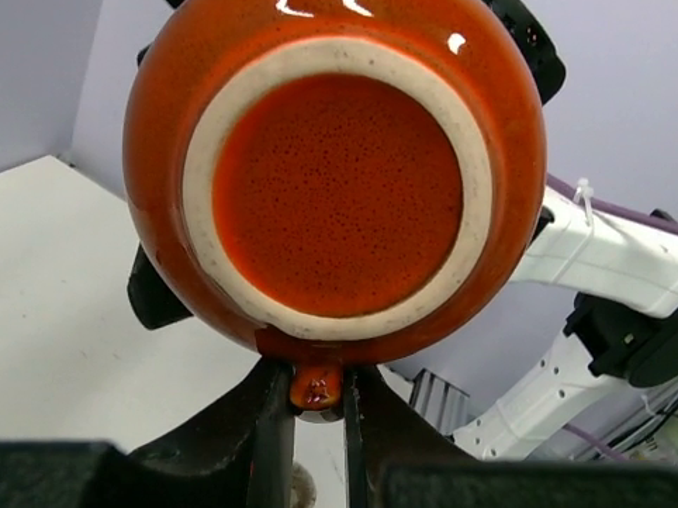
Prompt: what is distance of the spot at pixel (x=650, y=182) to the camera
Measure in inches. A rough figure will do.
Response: 28 inches

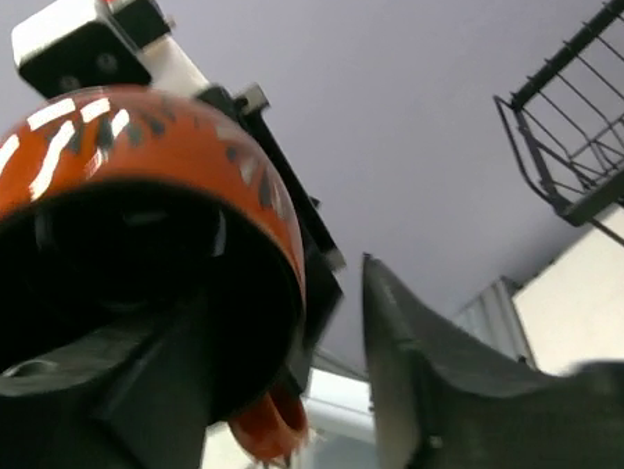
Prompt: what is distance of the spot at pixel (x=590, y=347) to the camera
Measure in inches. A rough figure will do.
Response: 25 inches

